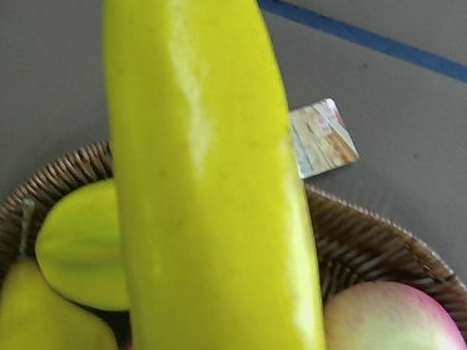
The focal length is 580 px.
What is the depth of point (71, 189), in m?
0.343
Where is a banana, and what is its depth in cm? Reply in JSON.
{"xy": [218, 241], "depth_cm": 11.1}
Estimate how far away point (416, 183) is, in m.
0.370
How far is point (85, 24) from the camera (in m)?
0.382
